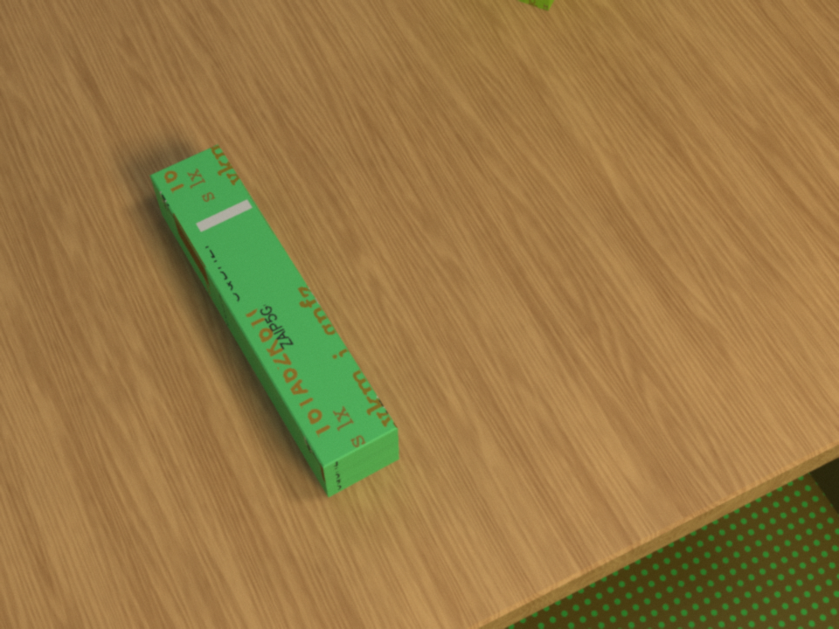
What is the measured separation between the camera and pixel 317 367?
64.5cm

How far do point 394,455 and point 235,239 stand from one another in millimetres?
140

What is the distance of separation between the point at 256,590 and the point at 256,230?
185 mm

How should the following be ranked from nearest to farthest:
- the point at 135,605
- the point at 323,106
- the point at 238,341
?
the point at 135,605
the point at 238,341
the point at 323,106

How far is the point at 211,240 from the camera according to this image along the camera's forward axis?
682 millimetres

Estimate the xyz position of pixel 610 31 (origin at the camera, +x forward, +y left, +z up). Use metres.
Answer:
(0.802, -0.117, 0.174)

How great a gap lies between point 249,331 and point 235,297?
0.021 meters

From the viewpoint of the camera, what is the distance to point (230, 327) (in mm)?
692

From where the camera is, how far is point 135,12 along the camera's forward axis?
0.810m

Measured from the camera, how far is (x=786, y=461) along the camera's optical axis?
0.663 m

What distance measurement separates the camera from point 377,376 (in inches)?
27.06

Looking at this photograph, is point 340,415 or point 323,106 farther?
point 323,106

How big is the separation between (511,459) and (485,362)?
57 mm

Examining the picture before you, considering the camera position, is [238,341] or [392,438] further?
[238,341]

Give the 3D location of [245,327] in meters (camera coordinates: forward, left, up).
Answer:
(0.657, 0.088, -0.006)

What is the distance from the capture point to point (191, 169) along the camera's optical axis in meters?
0.704

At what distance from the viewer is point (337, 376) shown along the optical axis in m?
0.643

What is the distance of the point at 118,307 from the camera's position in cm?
70.8

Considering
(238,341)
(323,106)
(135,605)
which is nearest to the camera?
(135,605)

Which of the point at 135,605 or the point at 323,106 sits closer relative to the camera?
the point at 135,605

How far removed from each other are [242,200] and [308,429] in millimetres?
139

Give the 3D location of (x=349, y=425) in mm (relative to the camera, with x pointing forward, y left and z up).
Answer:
(630, 34, -54)

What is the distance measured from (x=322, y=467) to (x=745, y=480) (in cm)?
21.4
